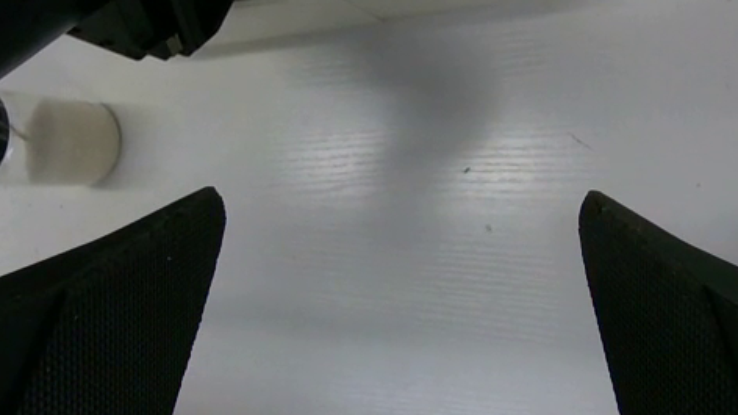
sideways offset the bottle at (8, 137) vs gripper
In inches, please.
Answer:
10.1 in left to line up with the bottle at (8, 137).
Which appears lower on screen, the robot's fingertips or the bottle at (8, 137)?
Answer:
The robot's fingertips are lower in the picture.
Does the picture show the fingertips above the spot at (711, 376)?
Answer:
Yes.
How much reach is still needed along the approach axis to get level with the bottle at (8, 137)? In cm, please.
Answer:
15.8 cm from the fingertips.
